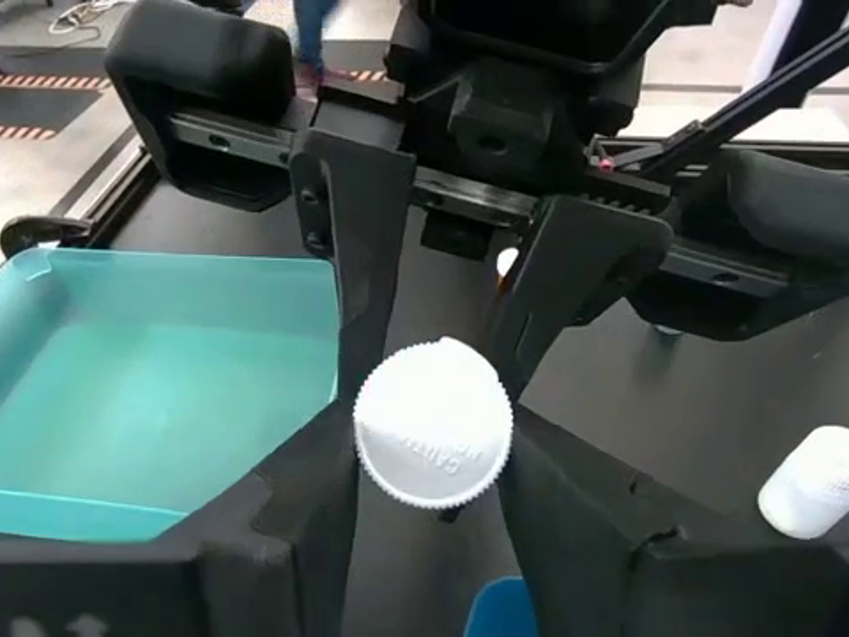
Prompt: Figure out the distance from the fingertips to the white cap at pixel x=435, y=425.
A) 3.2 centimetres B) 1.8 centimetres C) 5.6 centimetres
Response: B)

